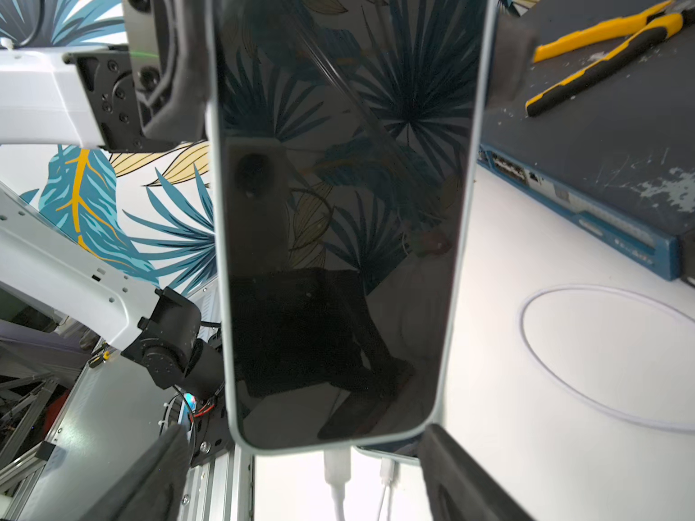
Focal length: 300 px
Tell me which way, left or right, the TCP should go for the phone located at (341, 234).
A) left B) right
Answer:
B
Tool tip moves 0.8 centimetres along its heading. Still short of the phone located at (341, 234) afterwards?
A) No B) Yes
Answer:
B
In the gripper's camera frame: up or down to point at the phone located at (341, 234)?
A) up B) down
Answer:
A
